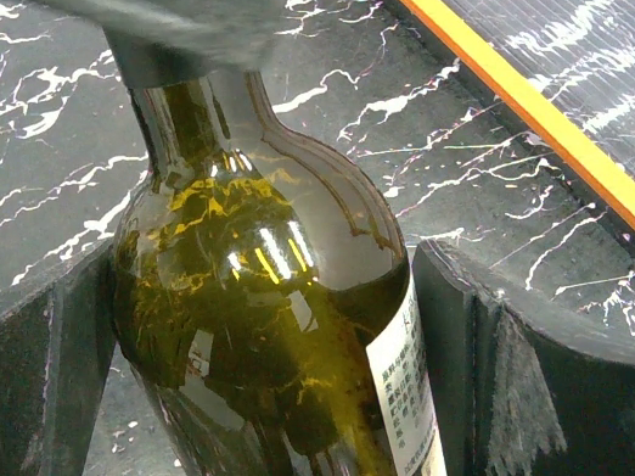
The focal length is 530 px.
How far is the white label seen at 393,351 displaced sideways from the gripper fingers? Tell me briefly.
0.026m to the right or so.
How far would the fingers have to move in a straight line to touch the gold-capped dark bottle seen at 270,341? Tell me briefly.
My estimate: 0.053m.
